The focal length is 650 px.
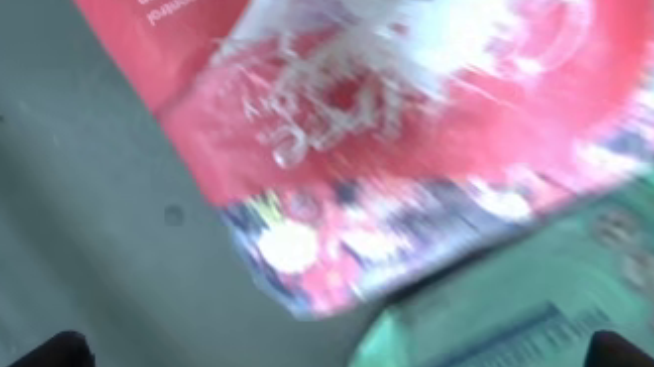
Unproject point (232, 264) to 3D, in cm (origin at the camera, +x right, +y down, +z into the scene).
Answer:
(-3.4, 2.9, 23.3)

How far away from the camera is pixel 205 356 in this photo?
0.24 metres

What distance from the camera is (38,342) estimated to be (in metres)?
0.24

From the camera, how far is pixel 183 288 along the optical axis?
23.5 centimetres

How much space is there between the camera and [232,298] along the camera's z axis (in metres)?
0.24

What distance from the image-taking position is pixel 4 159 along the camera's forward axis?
0.22m

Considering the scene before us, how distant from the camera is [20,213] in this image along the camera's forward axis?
0.23 m

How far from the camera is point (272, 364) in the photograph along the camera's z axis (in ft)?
0.80

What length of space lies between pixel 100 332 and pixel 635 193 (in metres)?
0.19

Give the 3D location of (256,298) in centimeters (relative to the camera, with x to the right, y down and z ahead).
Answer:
(-2.5, 4.1, 23.6)

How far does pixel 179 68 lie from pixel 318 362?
0.468 ft

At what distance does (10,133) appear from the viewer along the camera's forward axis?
0.22 meters

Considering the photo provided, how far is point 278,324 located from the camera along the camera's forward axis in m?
0.24

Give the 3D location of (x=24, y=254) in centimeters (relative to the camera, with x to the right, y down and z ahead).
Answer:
(-10.9, 2.5, 23.2)
